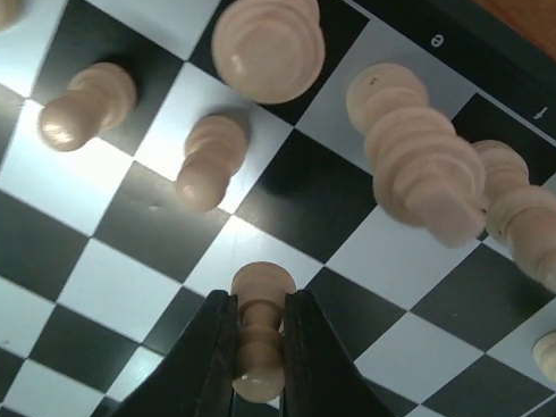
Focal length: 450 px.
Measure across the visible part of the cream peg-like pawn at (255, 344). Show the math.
Physical size ≈ 2.9 cm
Edge pixels: (249, 400), (266, 263)
Apparent size = sqrt((266 - 249)^2 + (400 - 263)^2) = 138 px
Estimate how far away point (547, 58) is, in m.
0.103
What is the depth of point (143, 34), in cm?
10.7
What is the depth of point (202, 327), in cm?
7.1
